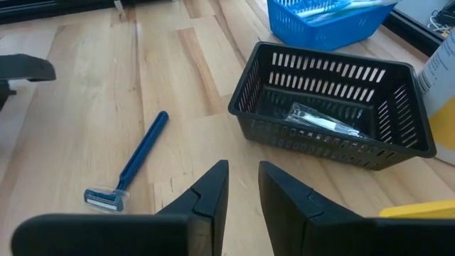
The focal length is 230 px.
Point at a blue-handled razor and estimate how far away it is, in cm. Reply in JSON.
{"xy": [131, 163], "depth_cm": 22.0}
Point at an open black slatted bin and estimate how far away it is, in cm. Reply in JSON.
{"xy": [333, 107], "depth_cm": 26.0}
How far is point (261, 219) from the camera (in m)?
0.191
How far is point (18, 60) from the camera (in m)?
0.205
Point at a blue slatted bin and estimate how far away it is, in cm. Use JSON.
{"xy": [328, 23], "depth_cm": 28.1}
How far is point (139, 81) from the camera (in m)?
0.305
